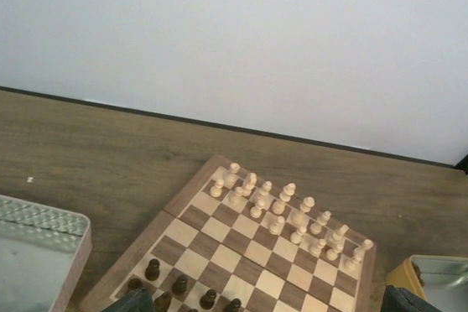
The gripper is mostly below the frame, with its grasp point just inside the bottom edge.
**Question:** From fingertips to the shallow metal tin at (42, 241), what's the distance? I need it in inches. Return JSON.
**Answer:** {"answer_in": 14.1}

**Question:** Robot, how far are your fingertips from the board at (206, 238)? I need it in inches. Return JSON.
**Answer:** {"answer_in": 12.6}

